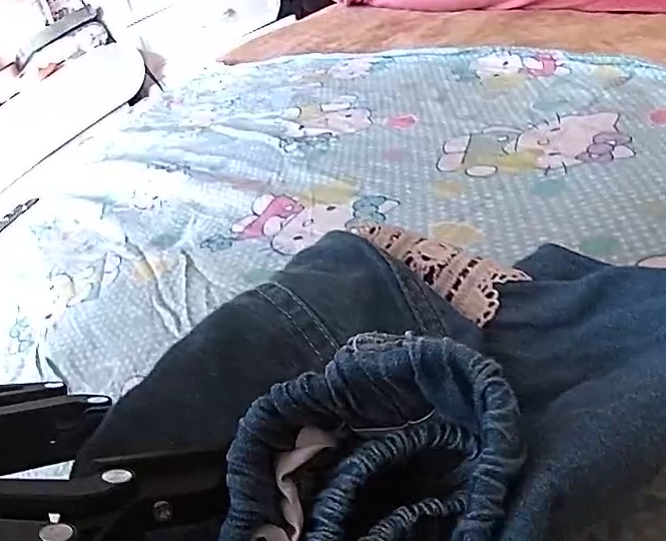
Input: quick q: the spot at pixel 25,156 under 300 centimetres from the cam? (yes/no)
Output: yes
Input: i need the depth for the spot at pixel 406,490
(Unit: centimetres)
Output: Somewhere near 11.5 centimetres.
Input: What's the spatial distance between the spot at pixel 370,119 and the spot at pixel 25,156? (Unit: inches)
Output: Close to 49.9 inches.
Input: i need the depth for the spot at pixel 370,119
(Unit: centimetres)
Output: It's roughly 51.7 centimetres from the lens.
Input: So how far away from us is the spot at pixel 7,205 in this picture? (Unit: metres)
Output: Estimated at 0.851 metres.
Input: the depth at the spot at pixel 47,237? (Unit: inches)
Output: 23.2 inches from the camera.
